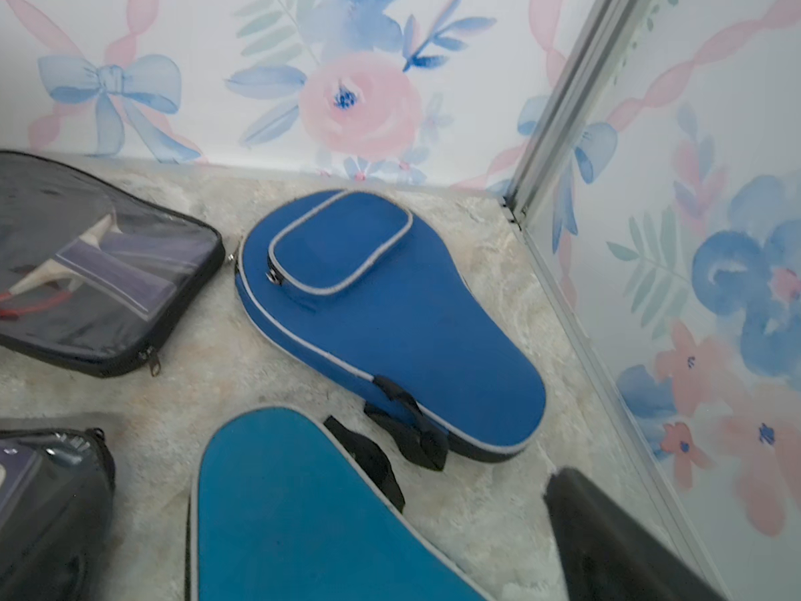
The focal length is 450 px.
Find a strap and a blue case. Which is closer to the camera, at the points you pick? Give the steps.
Strap: pixel (371, 457), depth ≈ 33.5 cm
Blue case: pixel (349, 281), depth ≈ 41.4 cm
Depths: 33.5 < 41.4
Closer: strap
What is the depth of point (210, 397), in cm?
36.6
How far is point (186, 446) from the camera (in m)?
0.336
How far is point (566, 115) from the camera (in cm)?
50.5
